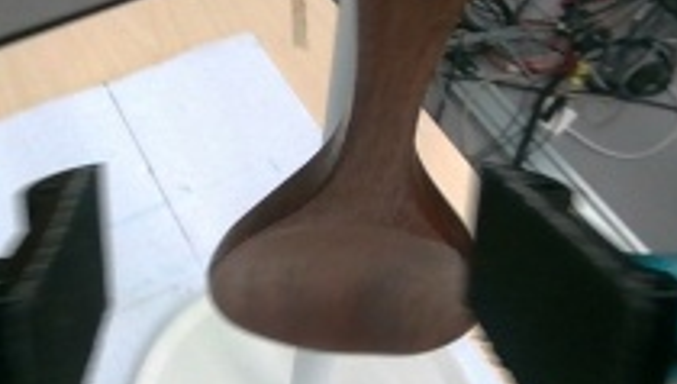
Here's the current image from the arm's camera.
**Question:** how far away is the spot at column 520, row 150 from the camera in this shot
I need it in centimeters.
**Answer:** Approx. 132.8 cm

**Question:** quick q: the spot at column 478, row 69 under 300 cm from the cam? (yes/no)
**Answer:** Yes

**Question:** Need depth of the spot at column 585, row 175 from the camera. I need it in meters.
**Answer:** Approx. 1.324 m

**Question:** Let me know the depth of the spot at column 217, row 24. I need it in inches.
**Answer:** Approx. 24.4 in

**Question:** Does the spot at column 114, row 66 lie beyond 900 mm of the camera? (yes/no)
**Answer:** No

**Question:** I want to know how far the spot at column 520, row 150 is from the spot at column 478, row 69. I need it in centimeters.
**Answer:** Approx. 19.9 cm

